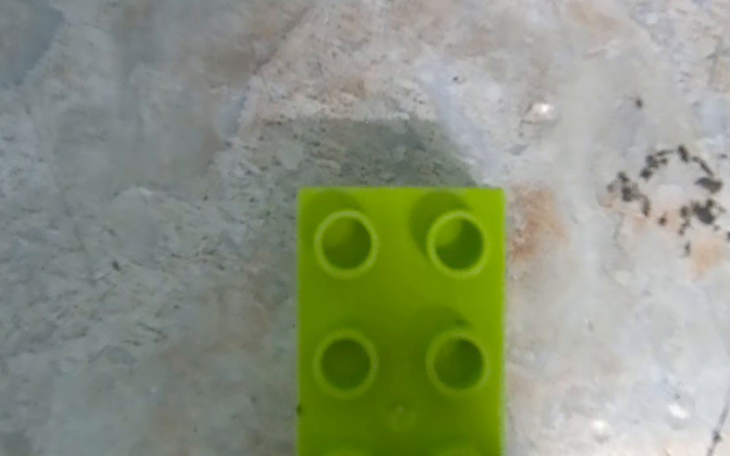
* **the point at (558, 188) to the lime brick at (400, 355) straight line (inches):** 1.7
* **Distance (the point at (118, 171), the point at (589, 60)) (inches):** 3.5
* **lens-to-lime brick at (400, 355) distance (inches):** 3.1
* **distance between the point at (516, 331) and the point at (635, 176) (inches):** 1.4
